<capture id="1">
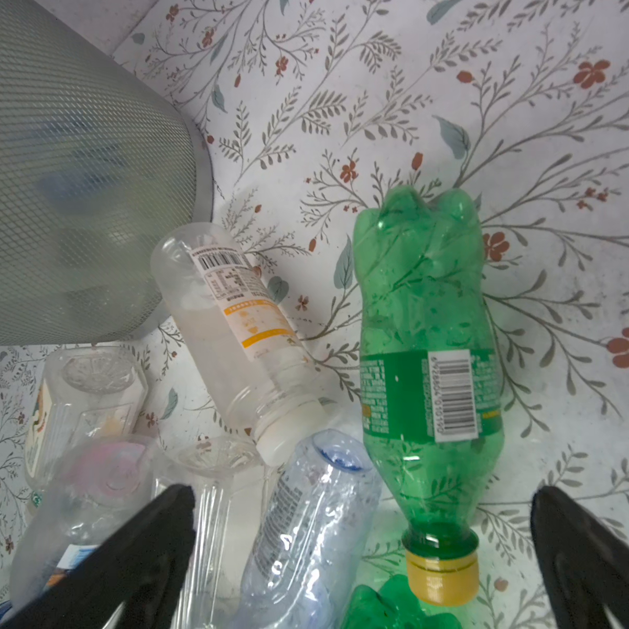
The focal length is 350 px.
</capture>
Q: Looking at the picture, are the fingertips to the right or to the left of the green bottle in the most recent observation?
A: Left.
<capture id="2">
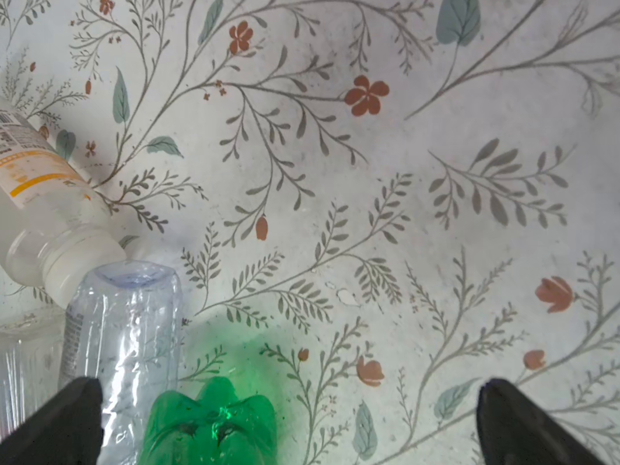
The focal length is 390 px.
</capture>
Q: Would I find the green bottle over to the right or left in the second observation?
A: Left.
